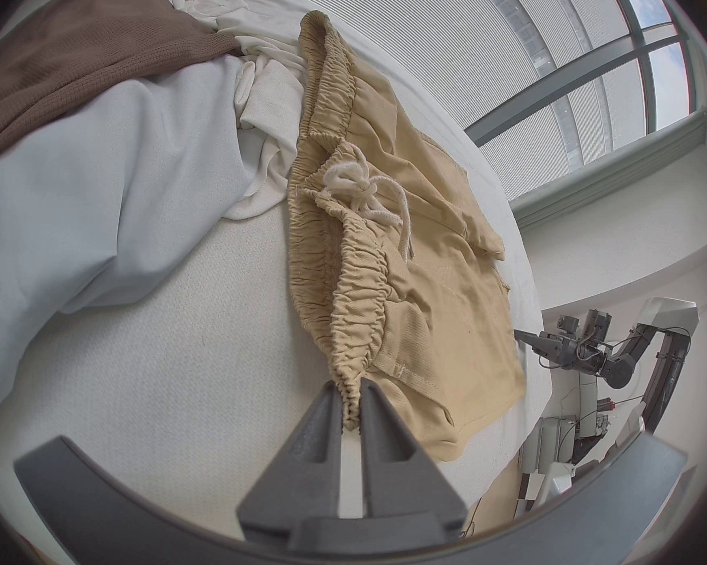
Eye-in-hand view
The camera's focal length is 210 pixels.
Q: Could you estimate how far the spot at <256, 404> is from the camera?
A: About 90 mm.
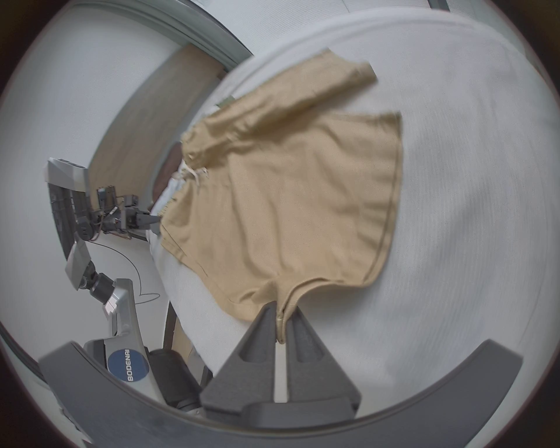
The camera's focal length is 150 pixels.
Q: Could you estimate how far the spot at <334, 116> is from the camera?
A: About 150 mm.
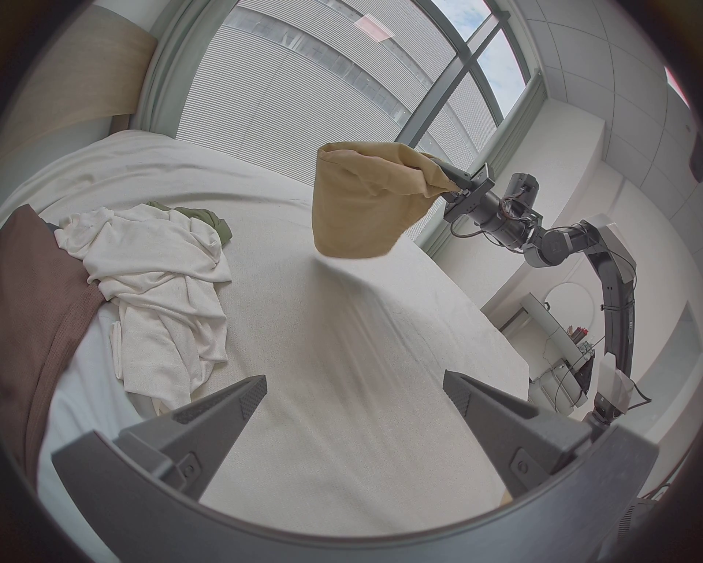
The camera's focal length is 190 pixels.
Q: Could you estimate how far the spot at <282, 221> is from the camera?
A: About 471 mm.
